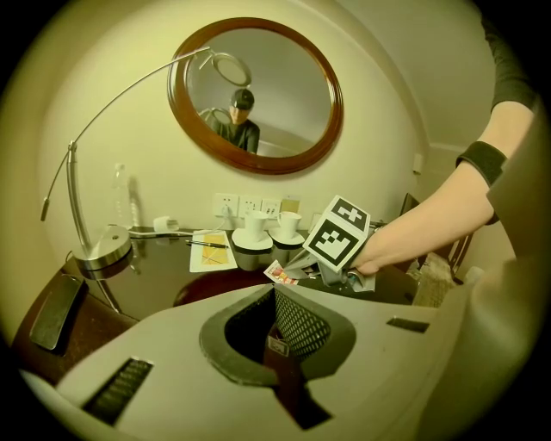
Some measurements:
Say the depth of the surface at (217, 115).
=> Approximately 359 mm.
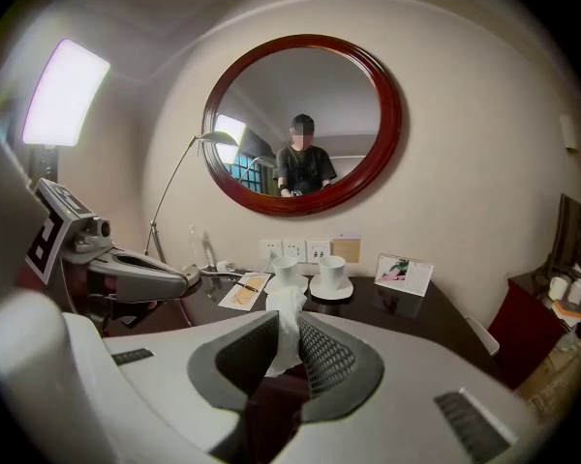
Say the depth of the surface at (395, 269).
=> Approximately 398 mm.
